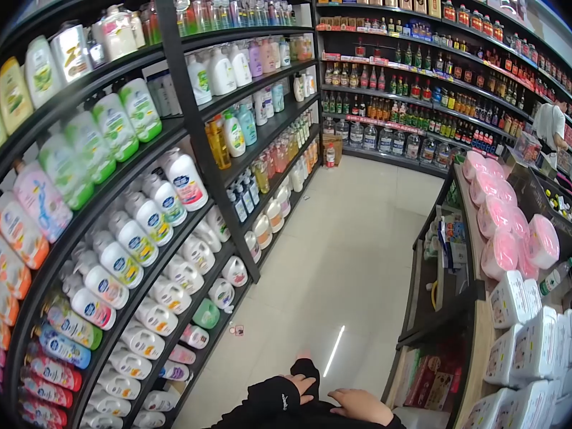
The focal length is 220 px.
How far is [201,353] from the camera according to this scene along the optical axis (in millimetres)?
1013

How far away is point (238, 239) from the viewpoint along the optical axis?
3.798ft

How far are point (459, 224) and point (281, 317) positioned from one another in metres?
1.205

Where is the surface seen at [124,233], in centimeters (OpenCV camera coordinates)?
(-50.3, 5.6, 54.9)

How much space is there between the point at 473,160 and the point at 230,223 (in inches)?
48.90

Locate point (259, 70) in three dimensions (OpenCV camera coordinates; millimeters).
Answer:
(-154, -807, 1037)

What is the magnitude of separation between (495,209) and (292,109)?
1435mm

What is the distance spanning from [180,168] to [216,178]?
189 mm

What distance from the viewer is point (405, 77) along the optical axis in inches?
62.30

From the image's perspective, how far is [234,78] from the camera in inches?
32.88

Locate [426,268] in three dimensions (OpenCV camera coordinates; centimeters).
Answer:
(90.3, 34.4, 117.1)

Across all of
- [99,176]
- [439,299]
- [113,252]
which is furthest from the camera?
[439,299]

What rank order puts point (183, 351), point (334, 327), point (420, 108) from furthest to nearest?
point (420, 108) → point (334, 327) → point (183, 351)

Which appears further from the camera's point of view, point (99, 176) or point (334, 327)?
point (334, 327)

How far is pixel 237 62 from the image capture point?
80.5cm

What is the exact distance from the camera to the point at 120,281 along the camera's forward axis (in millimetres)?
537

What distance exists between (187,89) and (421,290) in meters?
1.554

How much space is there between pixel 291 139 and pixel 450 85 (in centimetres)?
163.0

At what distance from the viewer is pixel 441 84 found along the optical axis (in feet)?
4.560

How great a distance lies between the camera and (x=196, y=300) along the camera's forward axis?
926mm

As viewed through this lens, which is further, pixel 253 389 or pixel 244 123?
pixel 244 123

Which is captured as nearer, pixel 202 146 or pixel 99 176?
pixel 99 176

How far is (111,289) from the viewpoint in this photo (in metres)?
0.497
